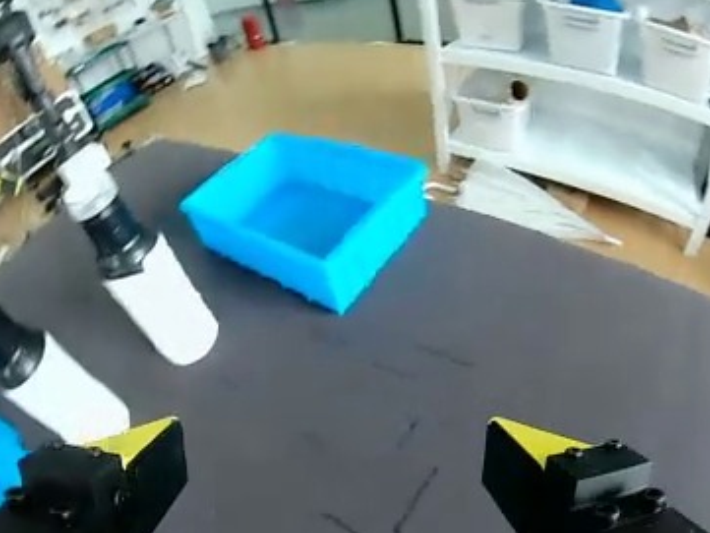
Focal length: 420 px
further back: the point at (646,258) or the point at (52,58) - the point at (52,58)
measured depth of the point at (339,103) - 250.5 cm
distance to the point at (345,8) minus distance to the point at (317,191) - 282.9 cm
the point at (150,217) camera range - 58.7 cm
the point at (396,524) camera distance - 24.7 cm
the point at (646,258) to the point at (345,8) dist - 339.7 cm
